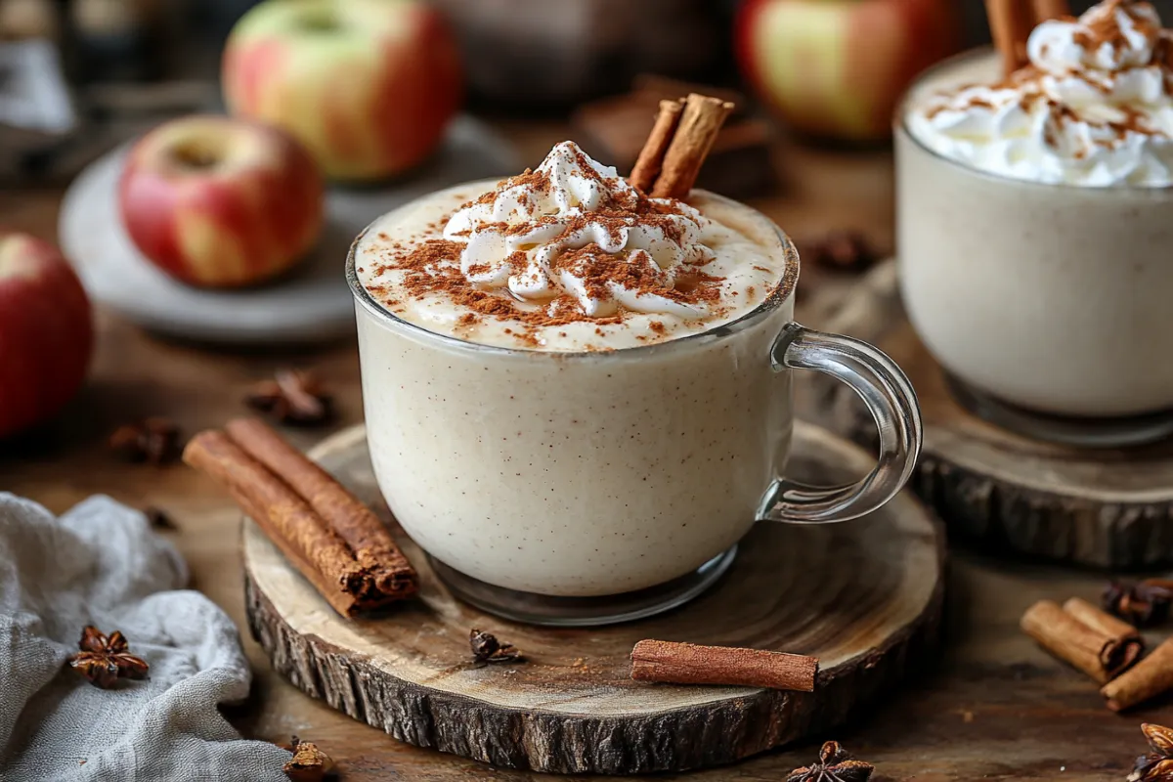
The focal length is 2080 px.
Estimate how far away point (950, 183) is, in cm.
55.1
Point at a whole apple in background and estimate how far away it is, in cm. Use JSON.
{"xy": [219, 199], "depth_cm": 68.4}
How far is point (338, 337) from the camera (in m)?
0.691
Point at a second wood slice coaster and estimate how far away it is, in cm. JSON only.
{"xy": [590, 669], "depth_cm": 47.9}
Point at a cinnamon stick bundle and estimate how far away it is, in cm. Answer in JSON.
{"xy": [307, 515], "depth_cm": 51.7}
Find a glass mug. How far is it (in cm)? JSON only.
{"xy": [609, 454], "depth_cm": 46.3}
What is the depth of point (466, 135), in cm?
82.8
